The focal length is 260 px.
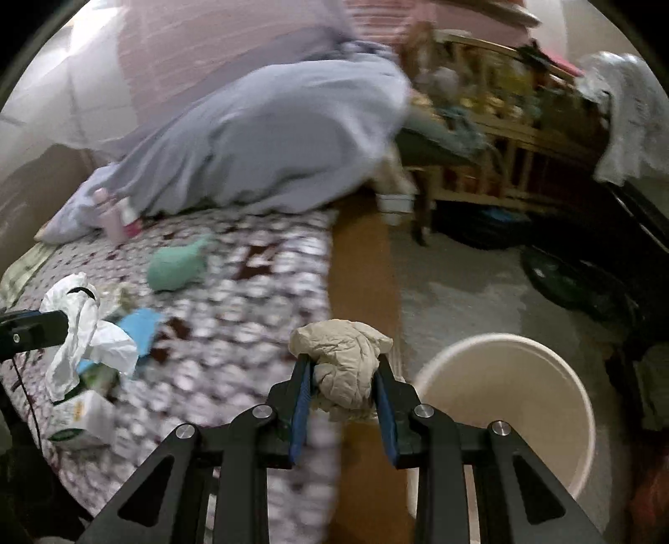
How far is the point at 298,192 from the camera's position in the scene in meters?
0.304

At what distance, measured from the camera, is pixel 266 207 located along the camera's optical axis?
33.2 cm

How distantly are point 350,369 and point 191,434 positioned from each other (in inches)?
2.60

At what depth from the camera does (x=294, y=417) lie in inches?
2.98

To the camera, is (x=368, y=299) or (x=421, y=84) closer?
(x=368, y=299)

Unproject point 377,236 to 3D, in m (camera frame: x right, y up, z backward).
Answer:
(0.050, 0.073, -0.306)

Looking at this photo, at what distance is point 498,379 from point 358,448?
27.8 cm

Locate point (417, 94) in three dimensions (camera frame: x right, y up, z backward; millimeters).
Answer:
(138, 347, -327)

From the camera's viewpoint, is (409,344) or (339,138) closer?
(339,138)

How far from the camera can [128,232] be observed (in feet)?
1.520

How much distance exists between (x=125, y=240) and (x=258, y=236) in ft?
1.501

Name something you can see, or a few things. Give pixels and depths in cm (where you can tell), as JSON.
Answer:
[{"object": "cream bin", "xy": [502, 401], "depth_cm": 33.6}, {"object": "small carton", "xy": [84, 414]}, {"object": "patterned bedspread", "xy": [250, 293], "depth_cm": 25.6}]

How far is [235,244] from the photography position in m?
0.324

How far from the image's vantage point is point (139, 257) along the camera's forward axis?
0.414 metres

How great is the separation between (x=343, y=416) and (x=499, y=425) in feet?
0.227

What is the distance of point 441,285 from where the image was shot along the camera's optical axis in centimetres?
83.3

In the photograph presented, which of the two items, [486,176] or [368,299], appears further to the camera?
[486,176]

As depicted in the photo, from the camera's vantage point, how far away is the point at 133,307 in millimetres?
291
